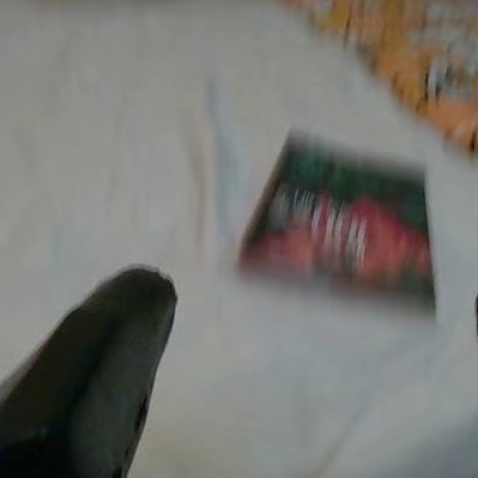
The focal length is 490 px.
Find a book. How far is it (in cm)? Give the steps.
Position in the image: (342, 221)
Edges: (259, 201), (430, 236)
Size in pixels = √((430 - 259)² + (236 - 201)²) = 175 px
Actual size ≈ 13.9 cm
Depth = focal length · actual size / size in pixels = 490 · 13.9 / 175 = 38.9 cm
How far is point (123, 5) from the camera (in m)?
0.92
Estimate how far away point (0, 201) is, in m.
0.37
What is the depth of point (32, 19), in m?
0.81
